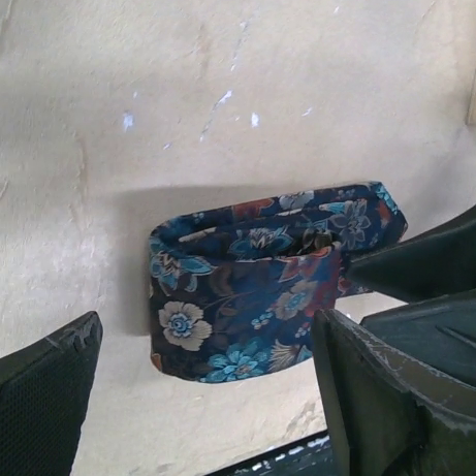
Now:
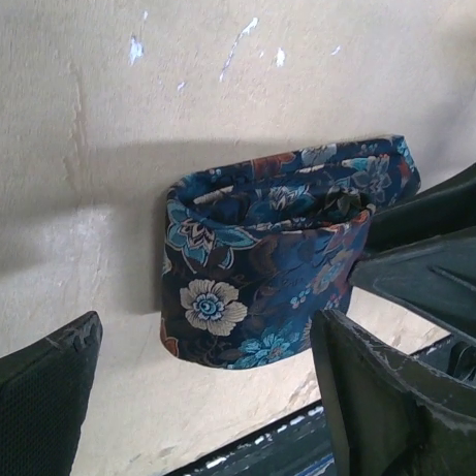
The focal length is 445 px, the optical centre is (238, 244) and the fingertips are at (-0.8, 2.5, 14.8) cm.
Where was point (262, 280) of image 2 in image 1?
[222, 301]
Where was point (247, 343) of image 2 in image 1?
[214, 358]
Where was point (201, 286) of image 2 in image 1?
[174, 307]
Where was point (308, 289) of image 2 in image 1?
[269, 313]
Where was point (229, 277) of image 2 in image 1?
[194, 299]
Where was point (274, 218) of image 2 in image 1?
[254, 255]
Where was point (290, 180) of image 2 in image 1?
[269, 222]
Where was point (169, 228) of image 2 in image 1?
[150, 260]
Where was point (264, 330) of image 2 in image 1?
[229, 347]
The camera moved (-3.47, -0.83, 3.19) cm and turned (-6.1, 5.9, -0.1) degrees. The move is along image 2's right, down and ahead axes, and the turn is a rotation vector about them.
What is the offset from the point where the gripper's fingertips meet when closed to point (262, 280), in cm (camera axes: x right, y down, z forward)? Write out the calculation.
Same point in image 1: (222, 301)
Lens distortion: small
Without the rotation = (222, 301) rotated by (6.1, -5.9, 0.1) degrees = (176, 254)
Shift in x = 176 - 262 = -86 px
Pixels from centre = 176 - 238 = -62 px
Depth = (focal length × move right - pixels from centre × move ahead) / shift = (445 × (-3.47) - (-62) × 3.19) / (-86) = (-1544.15 - (-197.78)) / (-86) = -1346.37 / (-86) = 15.7 cm
Right of the camera = (x - centre x) × depth / focal length = (262 - 238) × 15.7 / 445 = 0.8 cm
Down from the camera = (y - centre y) × depth / focal length = (280 - 244) × 15.7 / 445 = 1.3 cm
Offset = (right, down, depth) - fingertips = (0.8, 1.3, 15.7) - (-0.8, 2.5, 14.8) = (1.6, -1.2, 0.9) cm
Between the fingers? maybe
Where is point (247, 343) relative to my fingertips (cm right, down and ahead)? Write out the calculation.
Same point in image 1: (214, 358)
Lens distortion: small
Without the rotation = (214, 358) rotated by (6.1, -5.9, 0.1) degrees = (168, 310)
Shift in x = 168 - 247 = -79 px
Pixels from centre = 168 - 238 = -70 px
Depth = (focal length × move right - pixels from centre × move ahead) / shift = (445 × (-3.47) - (-70) × 3.19) / (-79) = (-1544.15 - (-223.3)) / (-79) = -1320.85 / (-79) = 16.7 cm
Right of the camera = (x - centre x) × depth / focal length = (247 - 238) × 16.7 / 445 = 0.3 cm
Down from the camera = (y - centre y) × depth / focal length = (343 - 244) × 16.7 / 445 = 3.7 cm
Offset = (right, down, depth) - fingertips = (0.3, 3.7, 16.7) - (-0.8, 2.5, 14.8) = (1.1, 1.2, 1.9) cm
Between the fingers? no
